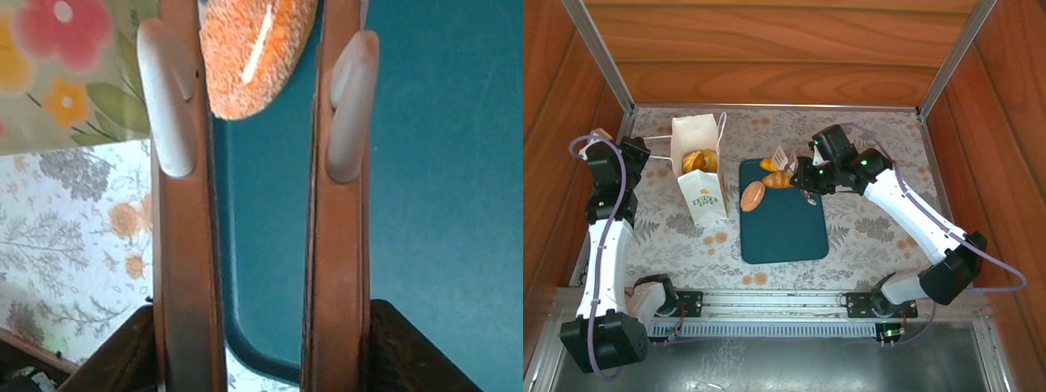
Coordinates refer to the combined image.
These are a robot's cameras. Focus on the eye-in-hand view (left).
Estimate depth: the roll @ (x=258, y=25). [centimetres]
28.4 centimeters.

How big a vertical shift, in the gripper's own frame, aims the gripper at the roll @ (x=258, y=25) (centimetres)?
Up by 0.4 centimeters.

